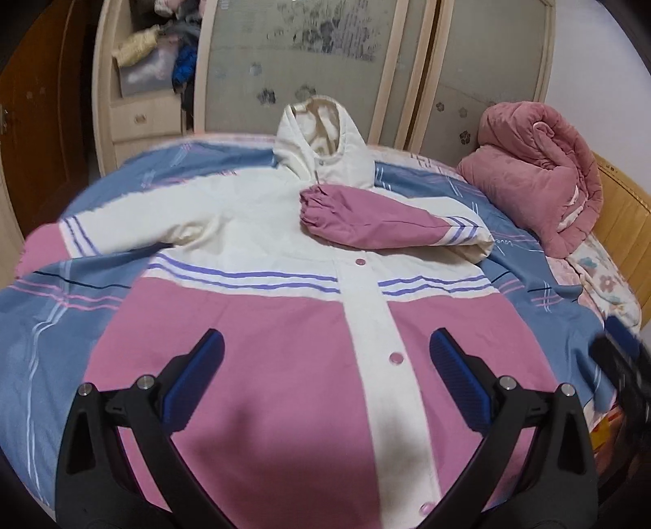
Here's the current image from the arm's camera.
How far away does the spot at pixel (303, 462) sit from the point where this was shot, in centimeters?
13.7 centimeters.

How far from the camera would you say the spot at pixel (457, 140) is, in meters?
1.053 meters.

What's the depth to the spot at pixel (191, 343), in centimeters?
18.8 centimeters.

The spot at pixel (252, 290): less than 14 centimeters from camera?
Nope.

